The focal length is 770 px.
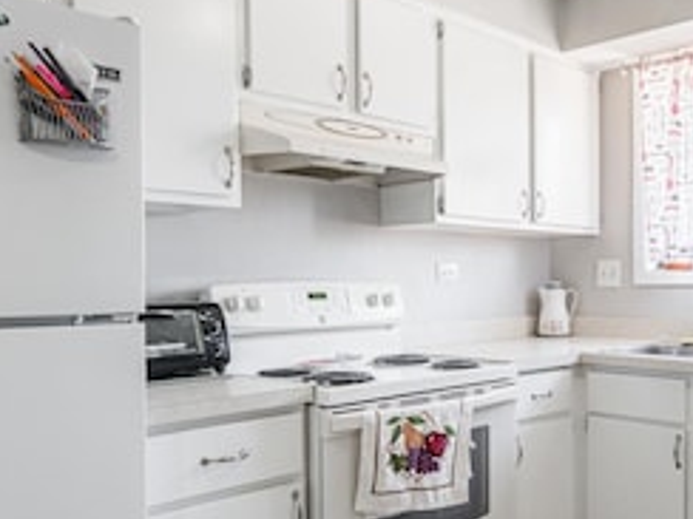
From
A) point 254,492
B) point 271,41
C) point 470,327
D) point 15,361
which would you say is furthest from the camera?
point 470,327

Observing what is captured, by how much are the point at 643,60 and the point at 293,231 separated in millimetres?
1866

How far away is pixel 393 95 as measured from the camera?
2.82 metres

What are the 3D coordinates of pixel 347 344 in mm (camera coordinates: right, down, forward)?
(33, 326, 2968)

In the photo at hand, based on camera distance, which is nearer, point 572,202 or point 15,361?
point 15,361

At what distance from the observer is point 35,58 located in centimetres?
153

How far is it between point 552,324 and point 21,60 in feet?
8.81

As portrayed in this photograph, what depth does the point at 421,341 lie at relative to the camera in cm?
323

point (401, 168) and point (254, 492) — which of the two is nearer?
point (254, 492)

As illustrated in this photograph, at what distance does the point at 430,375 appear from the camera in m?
2.38

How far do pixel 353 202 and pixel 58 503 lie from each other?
5.77 feet

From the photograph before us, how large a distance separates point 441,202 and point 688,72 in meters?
1.37

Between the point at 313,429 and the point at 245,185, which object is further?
the point at 245,185

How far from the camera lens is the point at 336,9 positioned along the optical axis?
2.67m

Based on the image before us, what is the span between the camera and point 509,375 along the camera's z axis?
2545mm

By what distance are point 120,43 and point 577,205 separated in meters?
2.40

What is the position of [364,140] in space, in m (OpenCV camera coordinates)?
(0.09, -0.38, 2.55)

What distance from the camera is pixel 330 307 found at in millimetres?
2904

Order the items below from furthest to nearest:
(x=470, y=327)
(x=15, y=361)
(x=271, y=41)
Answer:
(x=470, y=327) > (x=271, y=41) > (x=15, y=361)

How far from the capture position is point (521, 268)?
3.70 metres

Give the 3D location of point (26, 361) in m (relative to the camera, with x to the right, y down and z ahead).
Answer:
(-0.53, 0.18, 1.50)

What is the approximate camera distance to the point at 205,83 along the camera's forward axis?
2386 millimetres

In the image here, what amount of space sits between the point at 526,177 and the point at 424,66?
698mm
